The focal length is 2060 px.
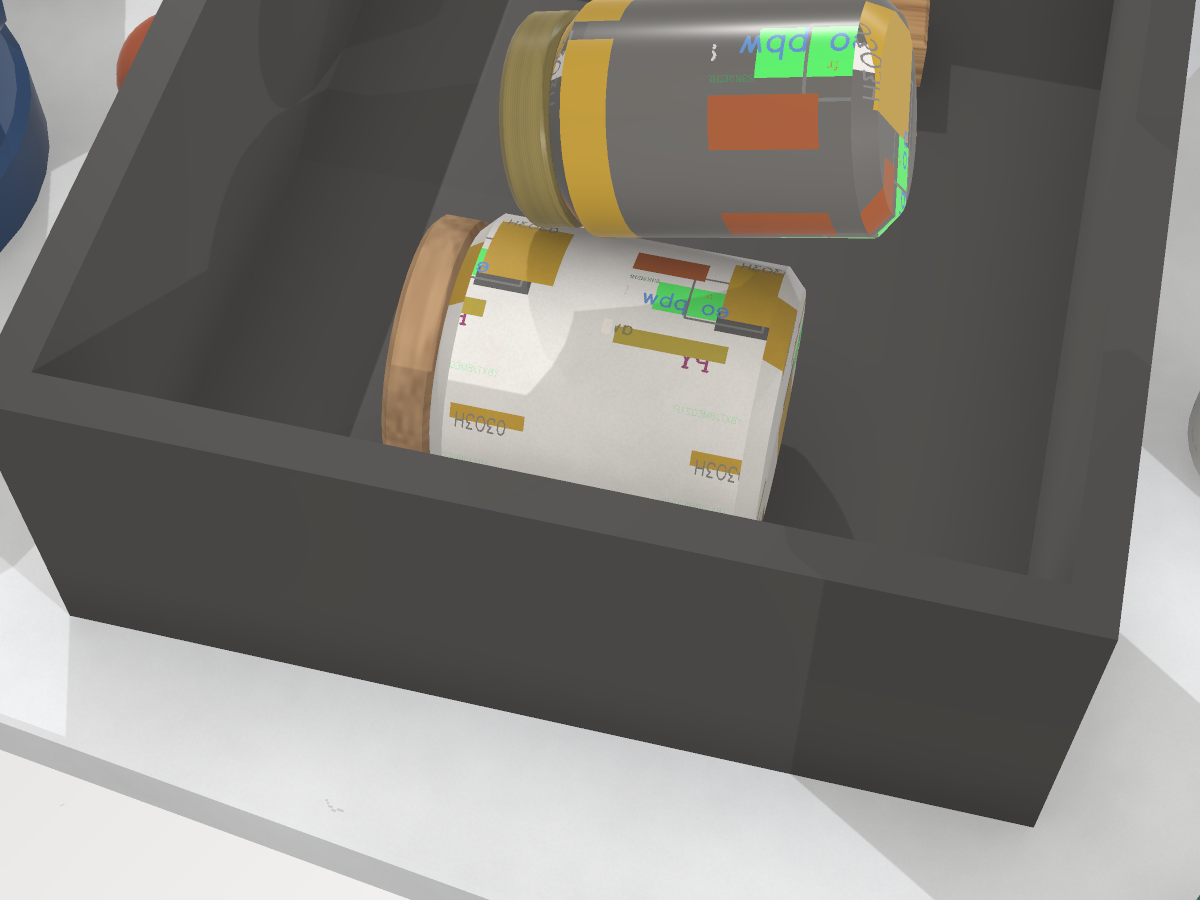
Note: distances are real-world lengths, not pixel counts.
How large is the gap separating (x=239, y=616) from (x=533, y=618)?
0.327ft

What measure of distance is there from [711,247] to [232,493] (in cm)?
22.9

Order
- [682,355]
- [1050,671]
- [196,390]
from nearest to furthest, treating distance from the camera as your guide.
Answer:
1. [1050,671]
2. [682,355]
3. [196,390]

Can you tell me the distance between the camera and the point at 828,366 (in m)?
0.69

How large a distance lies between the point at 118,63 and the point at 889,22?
29.5 centimetres

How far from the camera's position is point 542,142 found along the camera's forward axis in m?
0.58

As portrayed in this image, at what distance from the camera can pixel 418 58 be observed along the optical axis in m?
0.76

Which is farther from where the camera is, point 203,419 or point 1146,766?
point 1146,766

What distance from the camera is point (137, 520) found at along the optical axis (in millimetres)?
575

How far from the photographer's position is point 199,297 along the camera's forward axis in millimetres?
663

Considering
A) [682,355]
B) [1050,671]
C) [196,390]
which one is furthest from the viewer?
[196,390]

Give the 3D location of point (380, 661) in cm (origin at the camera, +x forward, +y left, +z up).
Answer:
(61.5, 6.5, -6.3)

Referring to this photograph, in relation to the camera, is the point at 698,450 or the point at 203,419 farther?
the point at 698,450

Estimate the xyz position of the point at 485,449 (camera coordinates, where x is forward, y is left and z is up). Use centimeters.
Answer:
(59.9, 3.3, 0.0)

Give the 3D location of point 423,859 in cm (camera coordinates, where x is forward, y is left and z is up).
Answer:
(59.8, 5.1, -11.9)

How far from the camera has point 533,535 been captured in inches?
20.75

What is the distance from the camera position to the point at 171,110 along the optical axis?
60.7 centimetres

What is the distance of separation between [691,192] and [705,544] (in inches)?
4.27

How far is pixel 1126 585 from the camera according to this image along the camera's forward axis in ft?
2.12

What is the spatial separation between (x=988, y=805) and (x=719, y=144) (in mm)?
206

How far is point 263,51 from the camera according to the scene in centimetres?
67.6

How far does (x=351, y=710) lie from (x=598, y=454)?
0.11 m

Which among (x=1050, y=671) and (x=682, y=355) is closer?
(x=1050, y=671)
